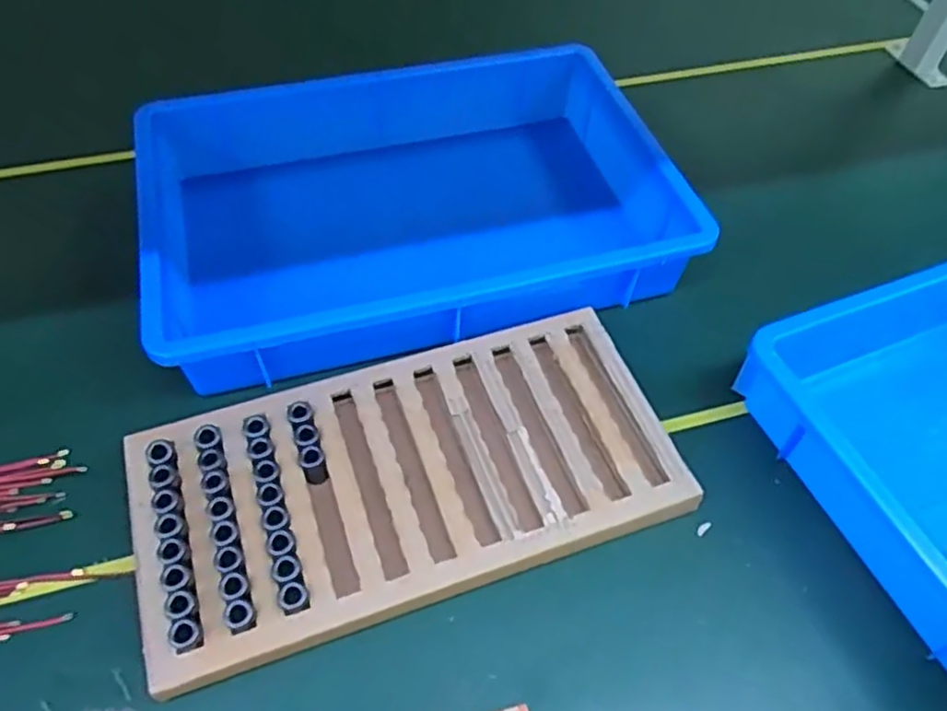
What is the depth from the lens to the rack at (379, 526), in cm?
48.6
